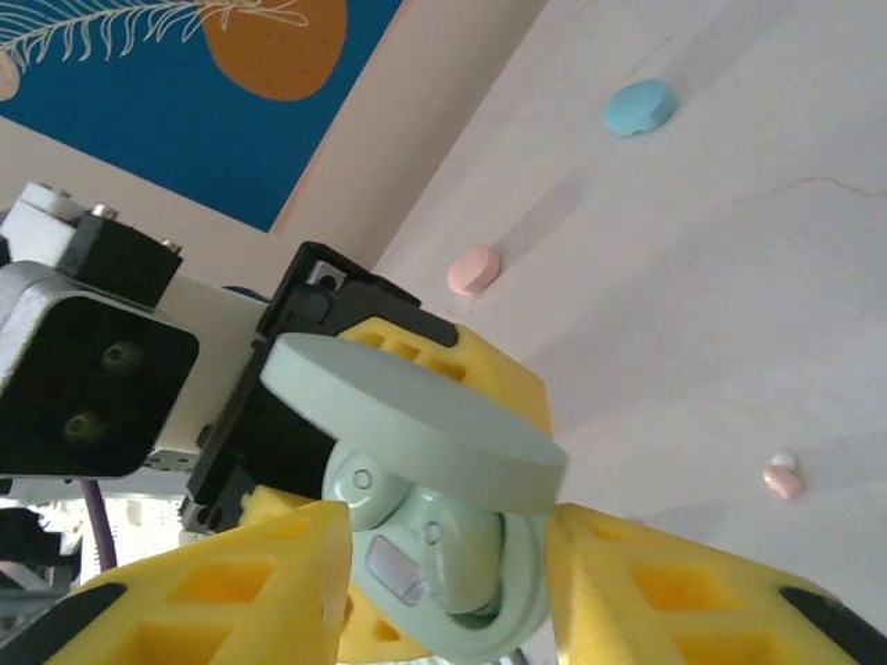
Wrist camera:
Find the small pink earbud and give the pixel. column 782, row 478
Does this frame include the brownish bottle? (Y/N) N
